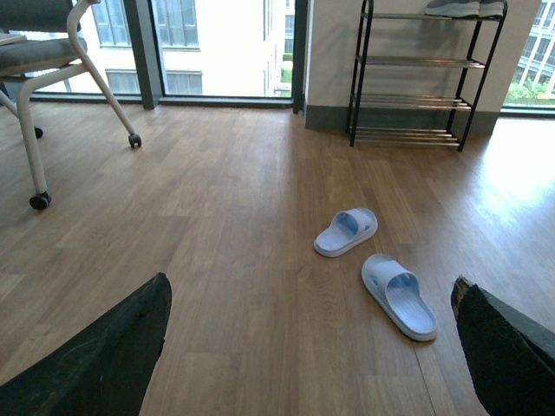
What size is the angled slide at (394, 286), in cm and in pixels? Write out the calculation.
Physical size ≈ 21.4 cm
Endpoints: (370, 256), (434, 337)
Apparent size = √((434 − 370)² + (337 − 256)²) = 103 px
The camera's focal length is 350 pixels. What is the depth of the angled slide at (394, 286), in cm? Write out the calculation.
Distance from the camera = focal length × physical size / apparent size = 350 × 21.4 / 103 = 72.7 cm
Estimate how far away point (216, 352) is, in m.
0.645
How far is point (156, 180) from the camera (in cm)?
123.8
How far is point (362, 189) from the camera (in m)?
1.165
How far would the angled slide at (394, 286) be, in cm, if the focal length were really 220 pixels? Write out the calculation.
Distance from the camera = focal length × physical size / apparent size = 220 × 21.4 / 103 = 45.7 cm
